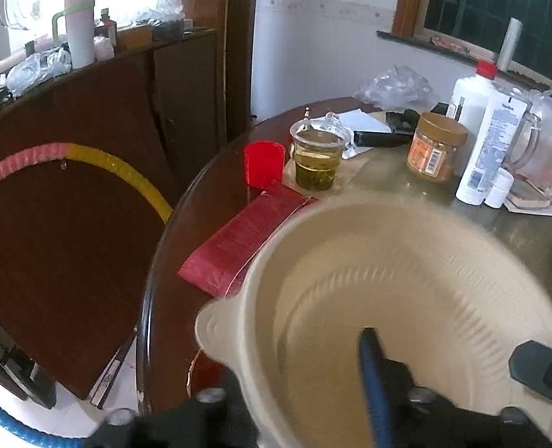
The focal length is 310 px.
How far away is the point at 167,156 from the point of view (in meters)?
1.215

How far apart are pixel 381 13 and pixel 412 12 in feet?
0.514

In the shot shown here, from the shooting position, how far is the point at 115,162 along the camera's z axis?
81.8cm

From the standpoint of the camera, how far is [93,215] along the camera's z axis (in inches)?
32.37

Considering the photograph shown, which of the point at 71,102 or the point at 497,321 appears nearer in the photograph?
the point at 497,321

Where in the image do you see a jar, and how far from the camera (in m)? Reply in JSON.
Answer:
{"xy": [437, 148], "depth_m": 0.352}

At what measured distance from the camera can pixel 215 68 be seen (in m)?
1.302

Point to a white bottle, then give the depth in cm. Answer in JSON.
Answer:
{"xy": [488, 150], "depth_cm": 30.9}

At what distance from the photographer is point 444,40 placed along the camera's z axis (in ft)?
3.925

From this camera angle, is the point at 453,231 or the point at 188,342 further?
the point at 188,342

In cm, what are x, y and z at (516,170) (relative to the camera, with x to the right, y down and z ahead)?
(42.9, -11.0, 44.1)

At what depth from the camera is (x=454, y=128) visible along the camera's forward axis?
345 millimetres

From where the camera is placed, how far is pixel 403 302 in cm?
13.9

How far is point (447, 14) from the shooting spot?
1179 millimetres

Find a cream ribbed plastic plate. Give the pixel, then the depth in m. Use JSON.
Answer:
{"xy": [401, 287], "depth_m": 0.141}

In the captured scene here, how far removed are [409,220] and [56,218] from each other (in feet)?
2.924

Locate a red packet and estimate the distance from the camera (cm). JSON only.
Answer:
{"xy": [249, 239], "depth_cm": 30.9}

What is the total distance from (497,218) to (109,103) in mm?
1044

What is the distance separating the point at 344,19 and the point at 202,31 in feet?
2.382

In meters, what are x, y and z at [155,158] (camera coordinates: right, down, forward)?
(-0.459, -0.253, 1.108)

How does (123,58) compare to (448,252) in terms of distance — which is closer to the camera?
(448,252)

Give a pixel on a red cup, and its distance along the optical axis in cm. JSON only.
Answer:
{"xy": [264, 164], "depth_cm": 39.4}
